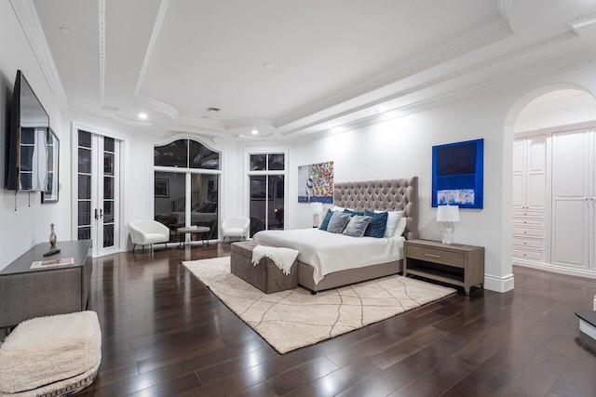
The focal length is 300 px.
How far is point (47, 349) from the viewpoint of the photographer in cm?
173

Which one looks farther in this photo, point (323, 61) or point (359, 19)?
point (323, 61)

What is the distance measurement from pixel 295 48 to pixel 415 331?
321 cm

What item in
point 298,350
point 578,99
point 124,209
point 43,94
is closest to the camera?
point 298,350

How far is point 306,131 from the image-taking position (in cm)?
674

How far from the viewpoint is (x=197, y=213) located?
764 centimetres

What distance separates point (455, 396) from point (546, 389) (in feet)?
2.02

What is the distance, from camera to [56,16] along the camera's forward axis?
2.52 metres

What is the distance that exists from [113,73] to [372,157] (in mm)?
4157

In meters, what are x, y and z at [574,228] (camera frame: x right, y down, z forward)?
(4.24, 0.46, 4.59)

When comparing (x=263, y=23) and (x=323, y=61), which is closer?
(x=263, y=23)

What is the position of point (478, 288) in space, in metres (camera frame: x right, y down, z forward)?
(2.36, 1.18, 3.92)

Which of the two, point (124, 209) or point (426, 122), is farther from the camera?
point (124, 209)

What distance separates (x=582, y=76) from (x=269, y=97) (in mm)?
4038

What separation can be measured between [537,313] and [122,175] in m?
7.21

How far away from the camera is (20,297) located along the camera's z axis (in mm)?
2078

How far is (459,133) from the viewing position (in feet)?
13.8

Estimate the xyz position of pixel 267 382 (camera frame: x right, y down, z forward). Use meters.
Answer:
(-0.20, 1.19, 1.93)

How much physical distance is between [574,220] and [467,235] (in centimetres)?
199

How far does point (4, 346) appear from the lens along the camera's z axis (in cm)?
169

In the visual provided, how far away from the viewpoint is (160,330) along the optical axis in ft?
8.80

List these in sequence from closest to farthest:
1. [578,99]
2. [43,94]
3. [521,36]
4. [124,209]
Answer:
[521,36] → [43,94] → [578,99] → [124,209]

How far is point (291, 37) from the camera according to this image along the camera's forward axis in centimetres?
320
